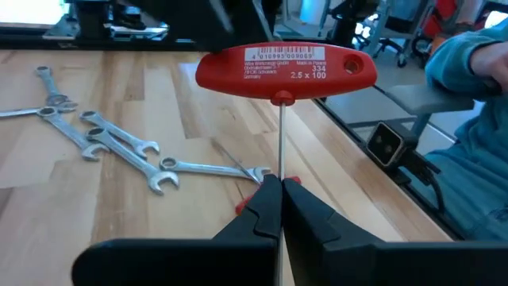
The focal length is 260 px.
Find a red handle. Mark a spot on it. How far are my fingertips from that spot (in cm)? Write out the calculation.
Where the fingertips would meet: at (280, 190), depth ≈ 11.0 cm
Red handle: at (286, 65), depth ≈ 10.6 cm
Forward = object depth − fingertip depth = 10.6 − 11.0 = -0.4 cm
Right of the fingertips ≈ 0.2 cm
Down from the fingertips ≈ -5.2 cm
Straight-line distance = √(forward² + right² + down²) = √((-0.4)² + 0.2² + (-5.2)²) = 5.2 cm
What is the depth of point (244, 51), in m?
0.110
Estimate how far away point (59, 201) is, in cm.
22.7
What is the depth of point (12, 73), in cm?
39.8
